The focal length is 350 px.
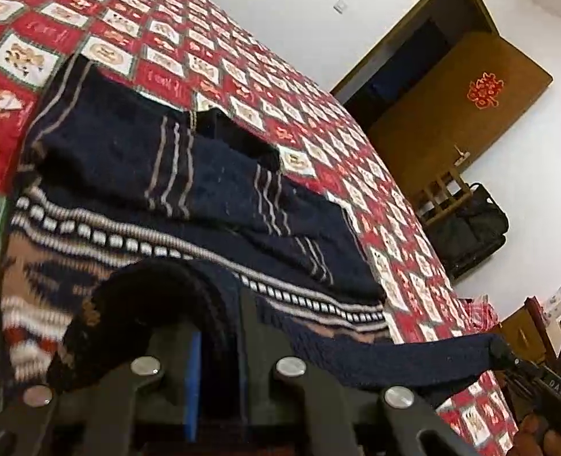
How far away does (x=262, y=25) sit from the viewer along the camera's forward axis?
6.606 ft

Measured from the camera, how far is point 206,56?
0.669 m

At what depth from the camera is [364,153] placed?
1125mm

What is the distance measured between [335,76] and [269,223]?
2430mm

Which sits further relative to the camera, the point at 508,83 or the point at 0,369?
the point at 508,83

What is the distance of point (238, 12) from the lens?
189.5cm

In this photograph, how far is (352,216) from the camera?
660 millimetres

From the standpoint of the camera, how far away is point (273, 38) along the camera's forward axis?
2112 millimetres

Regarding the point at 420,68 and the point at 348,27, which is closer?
the point at 348,27

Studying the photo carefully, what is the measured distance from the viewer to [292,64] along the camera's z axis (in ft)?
7.558

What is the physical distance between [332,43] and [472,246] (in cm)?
167.4

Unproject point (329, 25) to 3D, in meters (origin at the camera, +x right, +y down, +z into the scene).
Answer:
(0.390, -1.375, 2.139)

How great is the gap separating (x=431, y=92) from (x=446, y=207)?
115.2 cm

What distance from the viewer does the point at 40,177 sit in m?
0.207

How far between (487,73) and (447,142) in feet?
2.480

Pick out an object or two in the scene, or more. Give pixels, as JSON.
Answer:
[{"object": "hem", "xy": [402, 358]}, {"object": "navy knitted sweater", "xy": [184, 185]}]

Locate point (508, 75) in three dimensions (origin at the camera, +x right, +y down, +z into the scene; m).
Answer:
(1.932, -1.173, 2.252)

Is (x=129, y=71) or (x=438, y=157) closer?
(x=129, y=71)
